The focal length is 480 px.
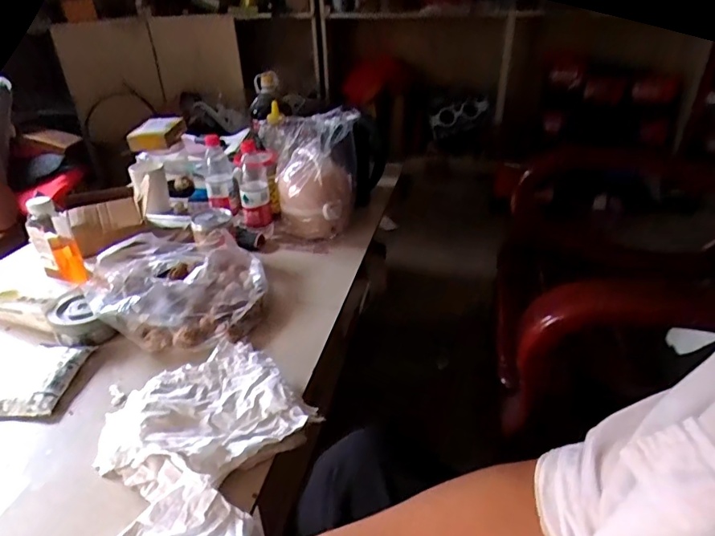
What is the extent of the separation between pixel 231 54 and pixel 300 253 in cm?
137.5

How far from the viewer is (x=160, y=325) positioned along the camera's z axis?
0.77 metres

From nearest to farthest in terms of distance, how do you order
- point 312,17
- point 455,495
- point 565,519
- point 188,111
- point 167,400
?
point 565,519
point 455,495
point 167,400
point 312,17
point 188,111

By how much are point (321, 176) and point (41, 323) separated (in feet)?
1.86

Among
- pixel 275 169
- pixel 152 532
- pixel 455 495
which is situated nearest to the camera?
pixel 455 495

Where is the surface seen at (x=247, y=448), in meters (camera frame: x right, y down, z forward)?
(-0.134, 0.218, 0.584)

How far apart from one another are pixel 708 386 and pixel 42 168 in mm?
1665

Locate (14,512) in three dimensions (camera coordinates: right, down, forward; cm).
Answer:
(-38.8, 27.7, 54.5)

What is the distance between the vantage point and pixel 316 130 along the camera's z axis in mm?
976

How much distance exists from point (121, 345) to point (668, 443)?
2.512 ft

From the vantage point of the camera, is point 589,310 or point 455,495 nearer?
point 455,495

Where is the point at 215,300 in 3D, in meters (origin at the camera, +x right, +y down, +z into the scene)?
(-0.248, 0.057, 0.844)

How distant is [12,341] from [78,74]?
1580 mm

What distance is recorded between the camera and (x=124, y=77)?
2002 millimetres

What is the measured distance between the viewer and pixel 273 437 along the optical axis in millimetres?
605

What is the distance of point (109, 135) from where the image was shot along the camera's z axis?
2112 mm

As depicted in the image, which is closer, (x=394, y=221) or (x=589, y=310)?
(x=589, y=310)

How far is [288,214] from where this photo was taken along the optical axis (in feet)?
3.44

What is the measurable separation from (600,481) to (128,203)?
3.164 ft

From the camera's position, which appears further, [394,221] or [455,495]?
[394,221]

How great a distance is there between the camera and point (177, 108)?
6.883 feet

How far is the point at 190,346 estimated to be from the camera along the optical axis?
0.77 m

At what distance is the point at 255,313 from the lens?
32.42 inches
